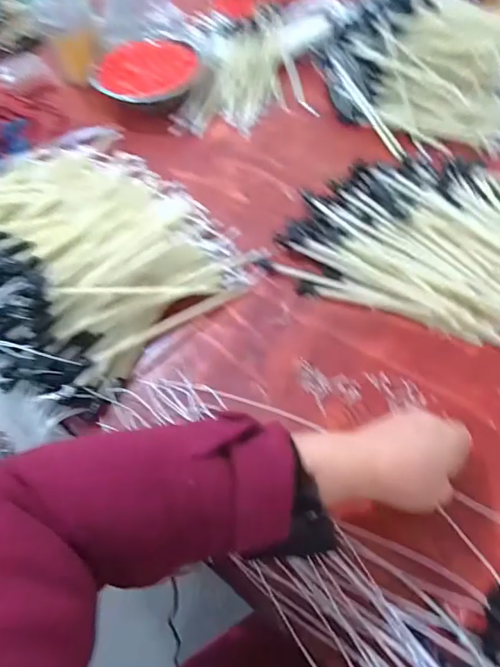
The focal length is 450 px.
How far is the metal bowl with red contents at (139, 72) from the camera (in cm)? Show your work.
Opposite edges: (93, 72), (199, 72)
Actual span ≈ 15.8 cm
Span in pixels = 199 - 93 = 106 px
Distance = focal length * actual span / span in pixels = 450 * 15.8 / 106 = 67.1 cm
